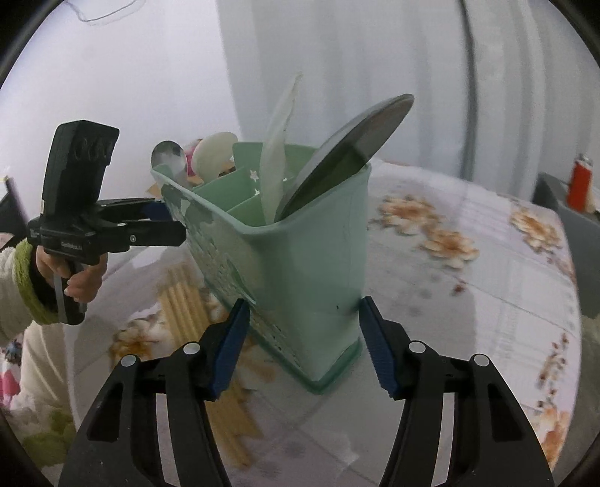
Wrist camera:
Prompt: depth from camera for the surface at (149, 142)
Use a full sentence.
Response: The surface at (149, 142) is at a depth of 1094 millimetres.

Prompt: Find the distance between the surface at (333, 202) and the surface at (135, 144). Use a full sentence.
Response: The distance of the surface at (333, 202) from the surface at (135, 144) is about 1564 millimetres.

Prompt: Give an estimate of the distance between the surface at (149, 142) and the surface at (336, 106). Reply in plain English.
Response: Straight-line distance, the surface at (149, 142) to the surface at (336, 106): 1149 millimetres.

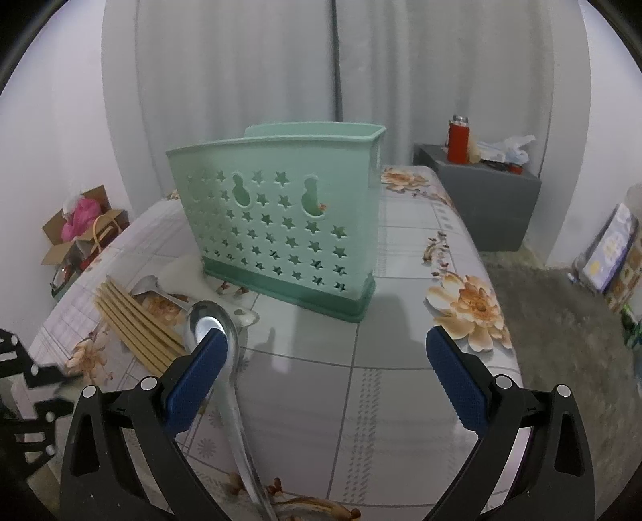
Prompt: depth from camera for the surface at (406, 278)
Use a full sentence.
Response: The surface at (406, 278) is at a depth of 227 millimetres.

Prompt: Find the distance between the surface at (240, 461) and the surface at (248, 194). Use a full sentence.
Response: The distance of the surface at (240, 461) from the surface at (248, 194) is about 177 millimetres.

Prompt: Give an estimate of the distance between the surface at (406, 278) and the surface at (285, 454). Reply in plain English.
Response: Straight-line distance, the surface at (406, 278) to the surface at (285, 454): 182 millimetres.

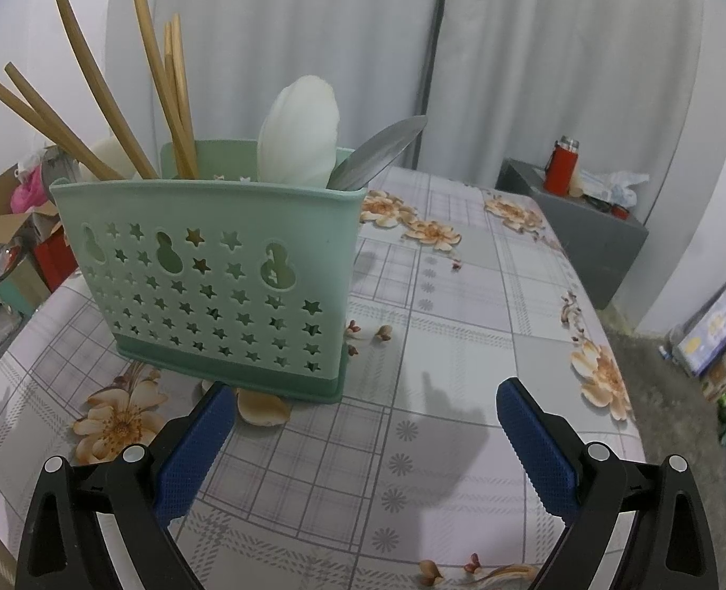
Prompt: depth from camera for the surface at (308, 118)
Use a full sentence.
Response: The surface at (308, 118) is at a depth of 123 millimetres.

Prompt: Find the distance between the surface at (563, 475) and the surface at (575, 375). Use a full sentence.
Response: The distance of the surface at (563, 475) from the surface at (575, 375) is about 260 millimetres.

Prompt: Give an estimate of the distance between the surface at (308, 118) and the surface at (589, 96). Reply in plain English.
Response: Straight-line distance, the surface at (308, 118) to the surface at (589, 96): 1359 millimetres.

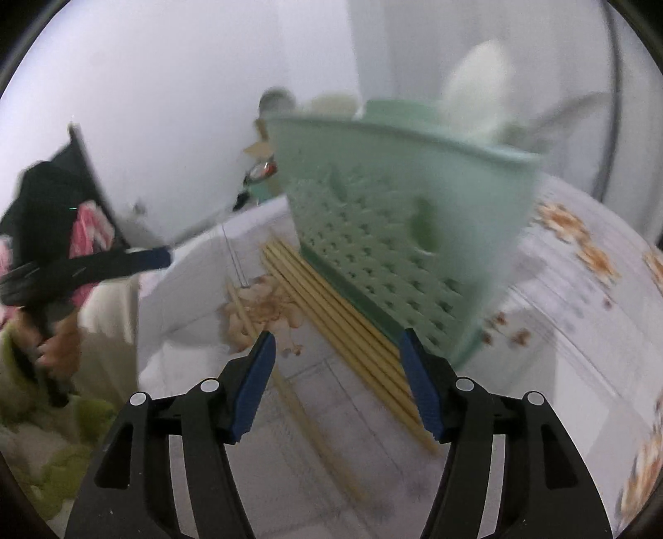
Prompt: depth from camera for the surface at (154, 168)
Use a full sentence.
Response: The surface at (154, 168) is at a depth of 1092 millimetres.

Prompt: Find the distance between the surface at (453, 406) and the surface at (362, 297). Use a full sentence.
Response: The distance of the surface at (453, 406) from the surface at (362, 297) is about 109 millimetres.

Prompt: Give an estimate of the distance between the surface at (375, 61) and the surface at (154, 168). Reply in plain English.
Response: Straight-line distance, the surface at (375, 61) to the surface at (154, 168): 1295 millimetres.

